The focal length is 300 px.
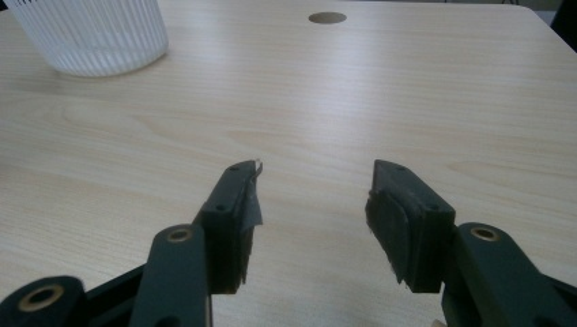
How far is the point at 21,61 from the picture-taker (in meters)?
0.380

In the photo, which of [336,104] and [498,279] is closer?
[498,279]

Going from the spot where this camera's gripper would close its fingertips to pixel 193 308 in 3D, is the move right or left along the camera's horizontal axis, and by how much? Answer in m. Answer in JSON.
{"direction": "left", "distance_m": 0.024}

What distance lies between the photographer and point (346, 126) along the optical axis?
0.232 metres

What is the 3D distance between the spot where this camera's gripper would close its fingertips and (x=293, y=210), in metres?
0.070

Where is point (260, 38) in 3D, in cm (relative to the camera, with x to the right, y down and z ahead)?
(-3.4, -15.6, 37.1)

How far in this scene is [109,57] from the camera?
30.4 centimetres

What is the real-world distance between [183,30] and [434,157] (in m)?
0.374

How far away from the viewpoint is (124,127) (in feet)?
0.836

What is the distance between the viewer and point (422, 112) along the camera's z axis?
238mm

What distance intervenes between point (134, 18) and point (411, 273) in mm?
345

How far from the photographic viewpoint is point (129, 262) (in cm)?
16.0

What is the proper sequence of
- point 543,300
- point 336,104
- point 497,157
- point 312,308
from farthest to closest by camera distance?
point 336,104, point 497,157, point 312,308, point 543,300

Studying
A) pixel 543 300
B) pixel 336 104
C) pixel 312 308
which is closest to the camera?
pixel 543 300

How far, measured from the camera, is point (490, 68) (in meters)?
0.277

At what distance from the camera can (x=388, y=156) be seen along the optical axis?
0.205 metres

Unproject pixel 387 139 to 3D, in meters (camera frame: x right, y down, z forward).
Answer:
(0.073, -0.017, 0.218)

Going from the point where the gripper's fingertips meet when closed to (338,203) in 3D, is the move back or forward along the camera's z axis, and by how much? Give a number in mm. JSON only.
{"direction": "forward", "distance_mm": 67}

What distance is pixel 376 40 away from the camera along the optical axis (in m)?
0.343

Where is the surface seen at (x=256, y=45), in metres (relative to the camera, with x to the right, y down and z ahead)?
(-0.038, -0.142, 0.356)

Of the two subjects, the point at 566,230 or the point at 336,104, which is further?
the point at 336,104

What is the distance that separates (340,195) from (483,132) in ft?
0.402

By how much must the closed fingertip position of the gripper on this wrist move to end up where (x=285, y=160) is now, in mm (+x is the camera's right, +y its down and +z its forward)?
(-11, -9, 98)

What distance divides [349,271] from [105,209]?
0.514ft

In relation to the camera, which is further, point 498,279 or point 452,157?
point 452,157

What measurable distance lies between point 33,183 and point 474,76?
372mm
